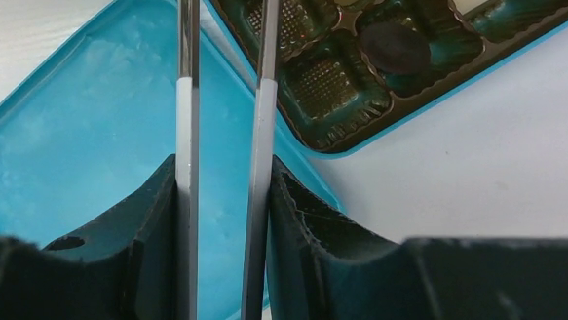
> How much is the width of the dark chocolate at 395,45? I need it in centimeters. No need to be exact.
I'd say 3 cm.
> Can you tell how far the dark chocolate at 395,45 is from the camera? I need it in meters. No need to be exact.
Approximately 0.19 m.
